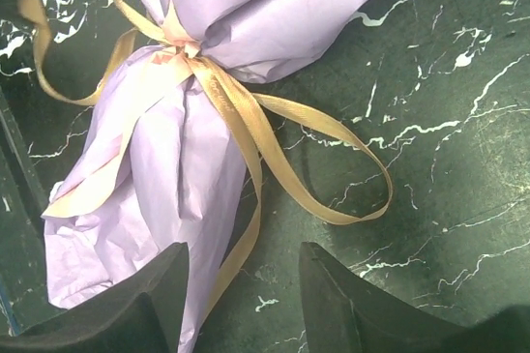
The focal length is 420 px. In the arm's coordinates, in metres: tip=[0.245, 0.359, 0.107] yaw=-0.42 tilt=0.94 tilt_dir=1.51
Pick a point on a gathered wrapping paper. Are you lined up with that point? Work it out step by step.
Gathered wrapping paper: at (251, 15)
Spot straight below the gripper: (313, 228)
Gap right in the image ~ -0.006 m
Gap up in the image ~ 0.092 m
Image right, in the arm's axes = (cos(yaw), sin(yaw)) = (cos(-0.42), sin(-0.42)) = (0.913, -0.408)
Image up, in the arm's axes = (-sin(yaw), cos(yaw)) = (0.408, 0.913)
Move = gap right * image right + gap up * image up = -0.006 * (0.913, -0.408) + 0.092 * (0.408, 0.913) = (0.032, 0.086) m
New position = tip + move = (0.245, 0.359) + (0.032, 0.086) = (0.277, 0.445) m
Length of the move = sqrt(0.032**2 + 0.086**2) = 0.092 m
Lined up (within 0.02 m)? 0.092 >= 0.02, so no
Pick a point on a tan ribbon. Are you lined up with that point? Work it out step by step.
Tan ribbon: at (237, 104)
Spot straight below the gripper: (313, 228)
Gap right in the image ~ -0.020 m
Gap up in the image ~ 0.059 m
Image right, in the arm's axes = (cos(yaw), sin(yaw)) = (cos(-0.42), sin(-0.42)) = (0.913, -0.408)
Image up, in the arm's axes = (-sin(yaw), cos(yaw)) = (0.408, 0.913)
Move = gap right * image right + gap up * image up = -0.020 * (0.913, -0.408) + 0.059 * (0.408, 0.913) = (0.006, 0.062) m
New position = tip + move = (0.245, 0.359) + (0.006, 0.062) = (0.251, 0.421) m
Length of the move = sqrt(0.006**2 + 0.062**2) = 0.062 m
Lined up (within 0.02 m)? 0.062 >= 0.02, so no
